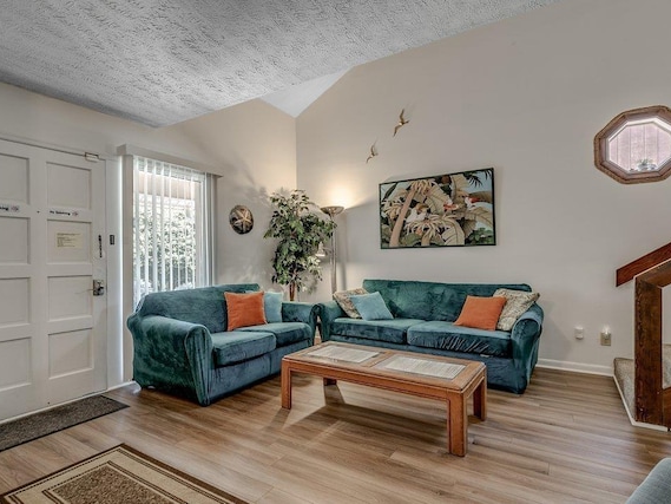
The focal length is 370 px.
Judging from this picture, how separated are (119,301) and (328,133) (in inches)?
129

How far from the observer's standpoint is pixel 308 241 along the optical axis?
4.64 metres

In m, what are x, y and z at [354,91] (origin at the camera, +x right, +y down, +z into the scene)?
(0.25, -2.12, 4.85)

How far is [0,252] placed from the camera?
8.78ft

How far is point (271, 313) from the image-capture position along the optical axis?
3919 mm

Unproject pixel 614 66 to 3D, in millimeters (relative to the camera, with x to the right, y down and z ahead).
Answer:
(2586, -1712, 3323)

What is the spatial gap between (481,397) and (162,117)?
3467 millimetres

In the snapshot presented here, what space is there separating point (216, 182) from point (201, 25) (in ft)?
7.56

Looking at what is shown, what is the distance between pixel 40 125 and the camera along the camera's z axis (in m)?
2.89

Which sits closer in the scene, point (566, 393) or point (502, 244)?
point (566, 393)

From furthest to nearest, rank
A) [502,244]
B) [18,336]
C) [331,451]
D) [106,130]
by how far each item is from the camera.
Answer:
[502,244] → [106,130] → [18,336] → [331,451]

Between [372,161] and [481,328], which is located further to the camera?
[372,161]

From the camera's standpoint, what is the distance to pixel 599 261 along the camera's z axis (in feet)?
11.2

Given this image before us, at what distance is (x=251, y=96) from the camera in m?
2.96

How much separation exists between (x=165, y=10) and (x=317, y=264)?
3257mm

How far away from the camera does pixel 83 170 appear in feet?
10.3

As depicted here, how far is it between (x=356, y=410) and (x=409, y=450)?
2.09ft

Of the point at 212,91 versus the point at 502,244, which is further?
the point at 502,244

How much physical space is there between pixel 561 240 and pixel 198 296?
360 centimetres

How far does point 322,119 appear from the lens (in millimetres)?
5145

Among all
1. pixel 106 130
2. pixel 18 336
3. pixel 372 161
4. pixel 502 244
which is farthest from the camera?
pixel 372 161

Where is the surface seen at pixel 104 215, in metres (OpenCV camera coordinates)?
(-2.00, -0.32, 3.25)

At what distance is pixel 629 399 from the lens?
2532 millimetres
